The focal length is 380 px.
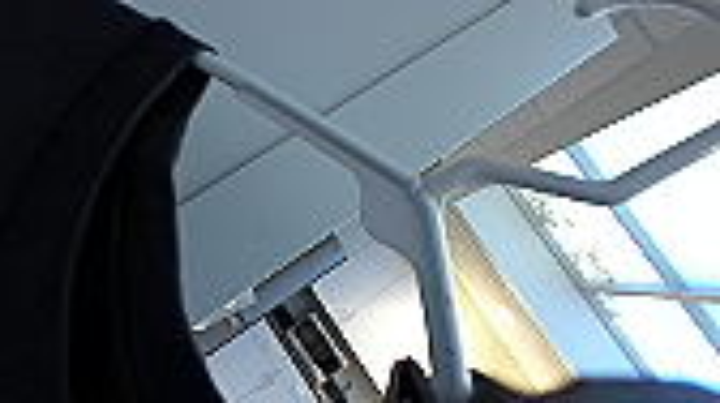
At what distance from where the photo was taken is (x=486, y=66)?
36.8 centimetres
